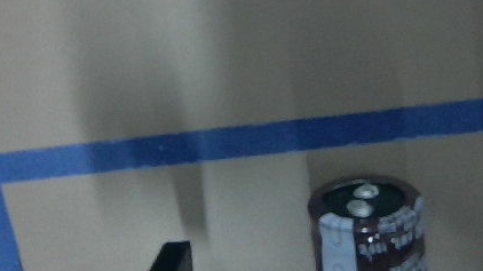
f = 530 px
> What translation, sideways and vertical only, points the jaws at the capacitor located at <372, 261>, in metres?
0.006 right, then 0.001 down
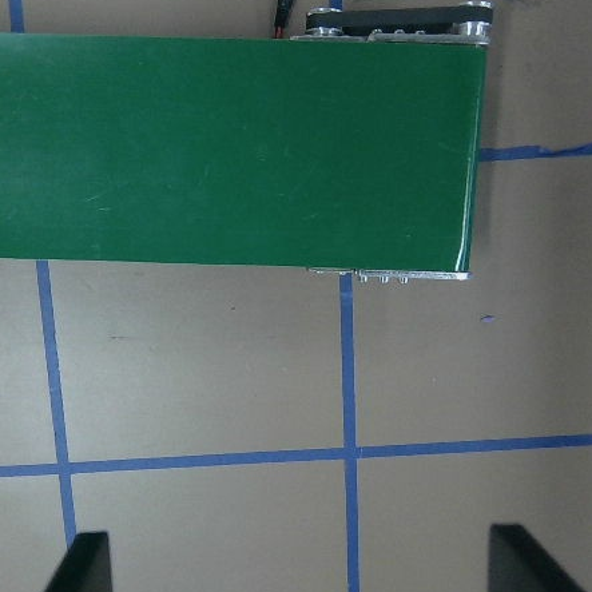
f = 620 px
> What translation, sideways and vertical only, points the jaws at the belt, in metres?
0.077 left, then 0.147 up
